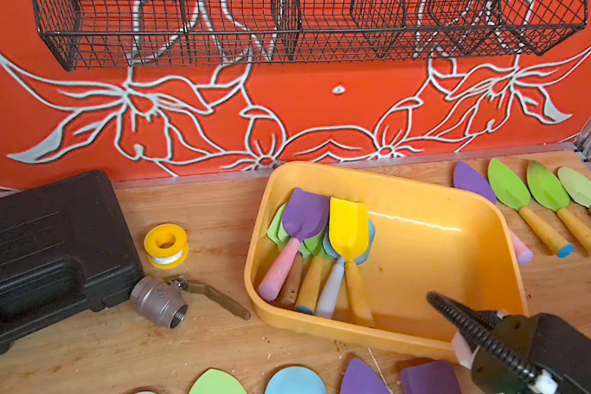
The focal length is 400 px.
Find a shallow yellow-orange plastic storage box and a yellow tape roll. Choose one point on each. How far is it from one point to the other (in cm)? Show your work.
Shallow yellow-orange plastic storage box: pixel (429, 251), depth ≈ 63.1 cm
Yellow tape roll: pixel (165, 244), depth ≈ 59.0 cm
Offset in the image plane ≈ 39.9 cm
Depth offset = 63.1 - 59.0 = 4.1 cm
Straight-line distance = √(offset in the image plane² + depth offset²) = √(39.9² + 4.1²) = 40.1 cm
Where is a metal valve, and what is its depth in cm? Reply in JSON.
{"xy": [157, 294], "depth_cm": 49.6}
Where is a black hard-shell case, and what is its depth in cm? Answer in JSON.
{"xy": [23, 263], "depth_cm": 48.0}
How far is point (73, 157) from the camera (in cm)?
63.4
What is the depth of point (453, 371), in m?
0.50
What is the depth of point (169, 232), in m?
0.58
